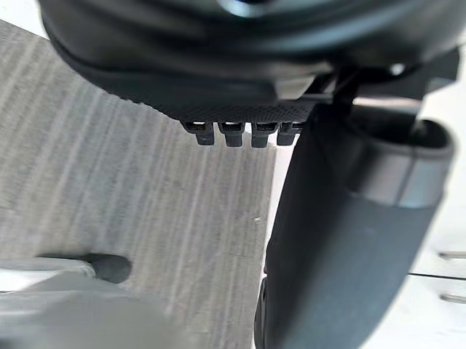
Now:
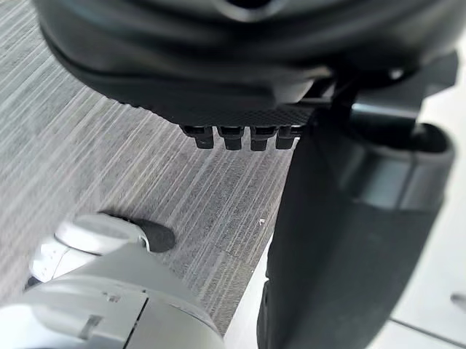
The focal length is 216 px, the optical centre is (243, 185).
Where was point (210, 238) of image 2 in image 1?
[222, 249]
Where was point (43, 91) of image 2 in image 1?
out of view
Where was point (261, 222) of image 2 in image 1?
[257, 220]
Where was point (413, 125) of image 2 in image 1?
on the gripper
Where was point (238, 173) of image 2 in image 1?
[228, 184]
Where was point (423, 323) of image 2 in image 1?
[417, 267]
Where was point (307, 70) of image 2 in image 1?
on the gripper
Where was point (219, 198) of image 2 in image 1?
[219, 212]
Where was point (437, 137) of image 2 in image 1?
on the gripper
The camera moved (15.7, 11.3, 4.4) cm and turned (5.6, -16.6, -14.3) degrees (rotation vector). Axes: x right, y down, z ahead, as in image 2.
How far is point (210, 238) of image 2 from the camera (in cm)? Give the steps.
In image 1: (222, 249)
Lens distortion: small
Corrected for the turn = (222, 249) rotated by (-5.6, 16.6, 14.3) degrees = (266, 273)
Parallax in x = 266 - 210 = 56 px
Pixels from centre = 266 - 243 = 23 px
Depth = (focal length * move right - pixels from centre * move ahead) / parallax = (216 * 15.7 - 23 * 4.4) / 56 = (3391.2 - 101.2) / 56 = 3290 / 56 = 58.8 cm
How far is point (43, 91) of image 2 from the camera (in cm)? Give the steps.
In image 1: out of view, so can't triangulate
Depth ~ 52.7 cm
